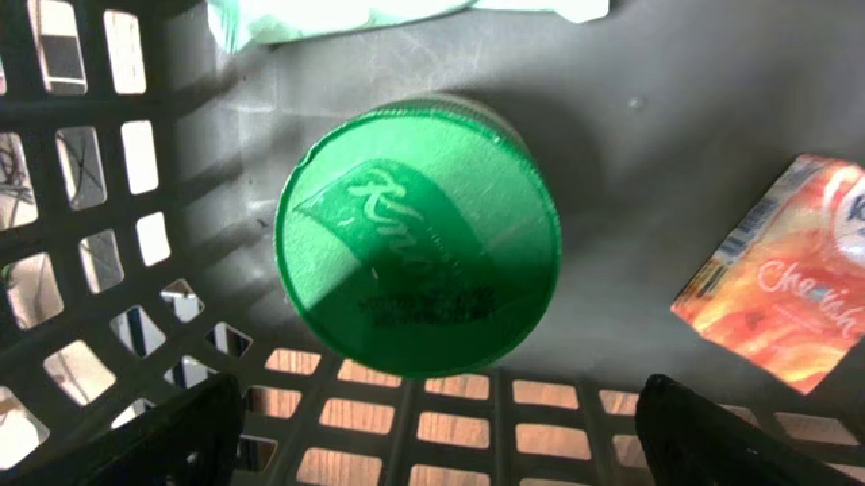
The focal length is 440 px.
Input: Identify the orange snack packet and give its position relative to the camera as x, y, z in cm, using the axes x right, y down, z forward.
Output: (12.0, 1.1, 15.1)
Input: Could you estimate how far the round green lid is from the gripper's fingertips in each direction? Please give signed x, y, z in cm, where the axes are x right, y down, z forward.
Output: (-0.2, -3.4, -0.1)
